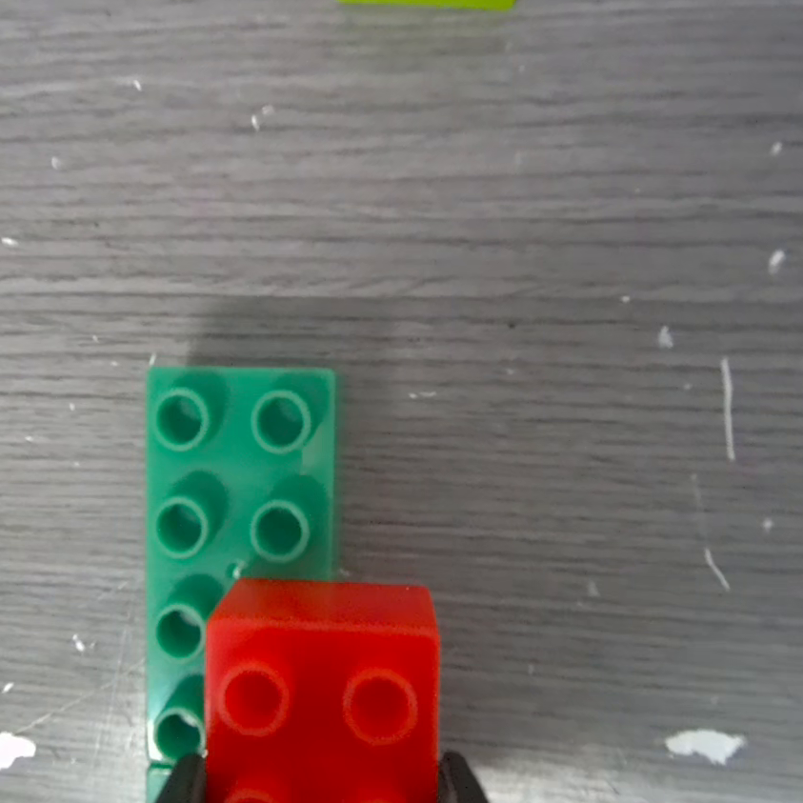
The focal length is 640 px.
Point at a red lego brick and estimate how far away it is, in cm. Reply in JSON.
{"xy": [325, 658], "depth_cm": 8.4}
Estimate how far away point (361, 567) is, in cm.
12.2
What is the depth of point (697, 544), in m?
0.113
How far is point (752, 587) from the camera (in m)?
0.112
